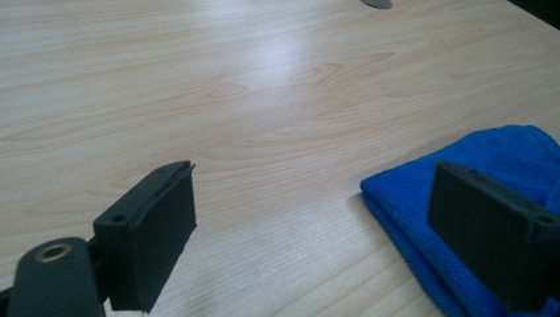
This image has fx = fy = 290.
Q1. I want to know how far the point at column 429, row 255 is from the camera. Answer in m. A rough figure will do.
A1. The camera is 0.15 m from the point at column 429, row 255.

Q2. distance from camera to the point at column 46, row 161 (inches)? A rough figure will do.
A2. It's 6 in away.

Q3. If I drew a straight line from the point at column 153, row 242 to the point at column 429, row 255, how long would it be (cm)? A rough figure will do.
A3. roughly 14 cm

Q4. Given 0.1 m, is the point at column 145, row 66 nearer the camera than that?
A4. No

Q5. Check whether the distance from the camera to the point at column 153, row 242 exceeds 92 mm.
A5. No

